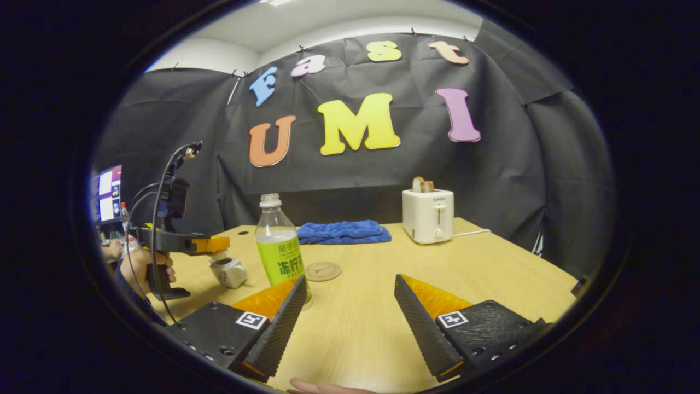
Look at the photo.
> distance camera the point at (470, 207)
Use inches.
23.3
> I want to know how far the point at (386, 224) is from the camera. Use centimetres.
72.0
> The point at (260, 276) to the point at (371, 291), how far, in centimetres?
27.0
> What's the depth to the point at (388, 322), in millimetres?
188
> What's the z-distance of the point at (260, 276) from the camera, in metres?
0.349
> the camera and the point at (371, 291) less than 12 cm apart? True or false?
false
